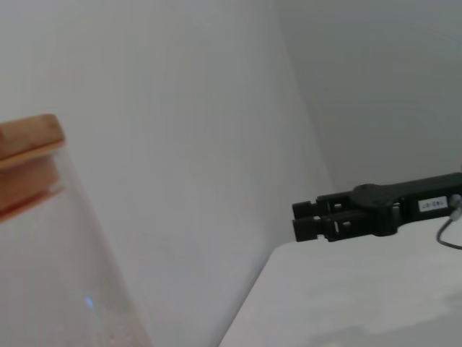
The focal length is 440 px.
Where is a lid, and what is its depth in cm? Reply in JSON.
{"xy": [29, 144], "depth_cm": 16.9}
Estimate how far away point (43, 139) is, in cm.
17.6
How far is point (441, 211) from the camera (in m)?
0.35
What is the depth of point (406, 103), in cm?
94.6
